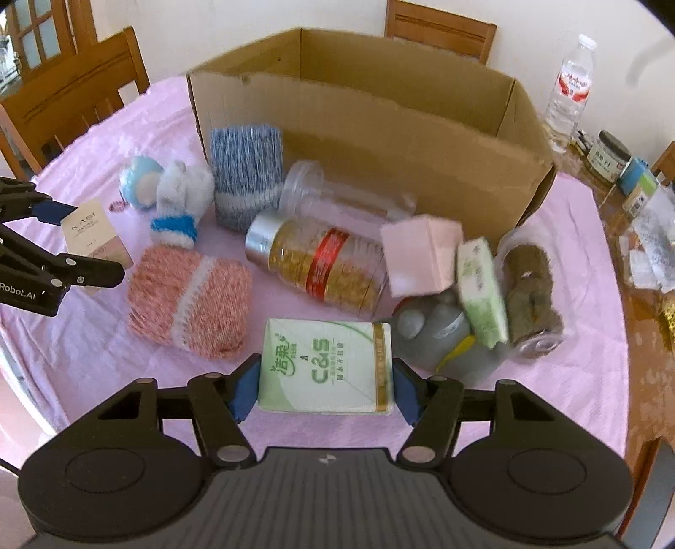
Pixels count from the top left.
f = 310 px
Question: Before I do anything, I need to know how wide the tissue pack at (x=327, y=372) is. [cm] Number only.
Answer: 5

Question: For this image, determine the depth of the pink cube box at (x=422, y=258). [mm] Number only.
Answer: 148

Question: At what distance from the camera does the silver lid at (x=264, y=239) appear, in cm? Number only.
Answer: 19

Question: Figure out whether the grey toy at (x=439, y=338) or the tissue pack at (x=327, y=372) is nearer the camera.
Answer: tissue pack

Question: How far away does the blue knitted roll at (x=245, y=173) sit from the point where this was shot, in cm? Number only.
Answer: 20

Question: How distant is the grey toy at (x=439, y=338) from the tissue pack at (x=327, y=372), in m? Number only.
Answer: 0.07

